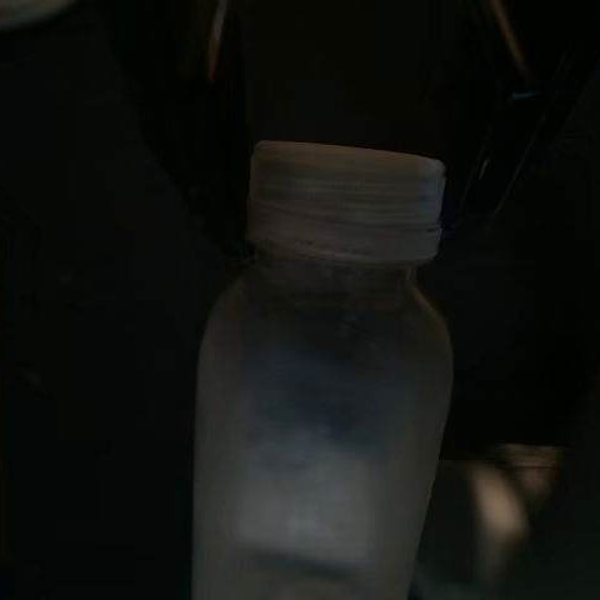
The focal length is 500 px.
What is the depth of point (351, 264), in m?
0.09
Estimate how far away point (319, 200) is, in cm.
8.4
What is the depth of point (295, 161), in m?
0.08
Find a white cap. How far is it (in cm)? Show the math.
Location: (333, 203)
Edge pixels: (250, 195), (439, 213)
Size in pixels = sqrt((439 - 250)^2 + (213 - 195)^2) = 190 px
Real size: about 3.3 cm
Depth = focal length * real size / size in pixels = 500 * 3.3 / 190 = 8.7 cm
